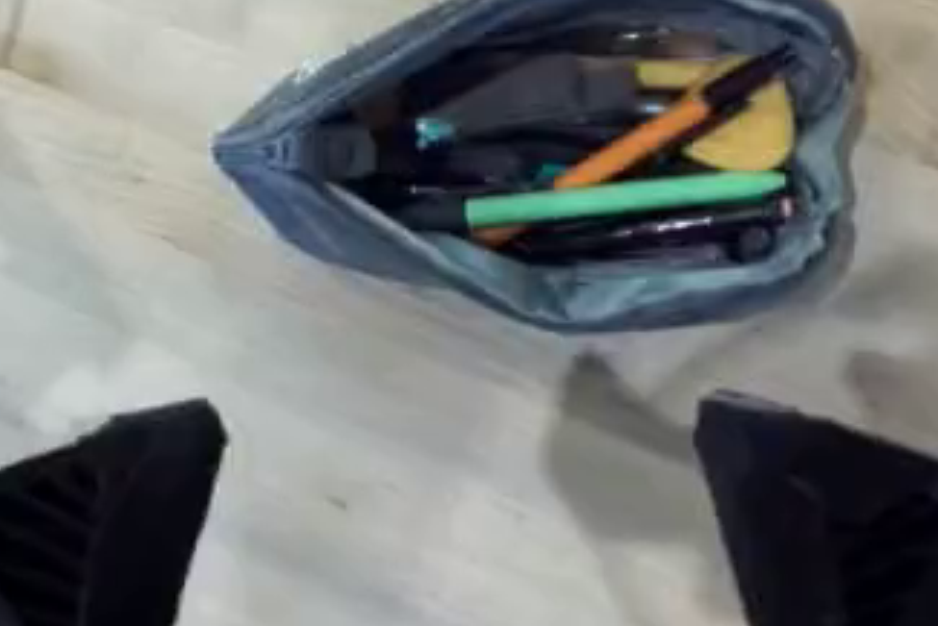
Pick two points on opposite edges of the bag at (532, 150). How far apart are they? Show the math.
Real size ≈ 21.7 cm
Edge pixels: (227, 171), (852, 130)
Apparent size = sqrt((852 - 227)^2 + (171 - 130)^2) = 626 px
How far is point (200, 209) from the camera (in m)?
0.470
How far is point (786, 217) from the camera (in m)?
0.366
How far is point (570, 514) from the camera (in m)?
0.425
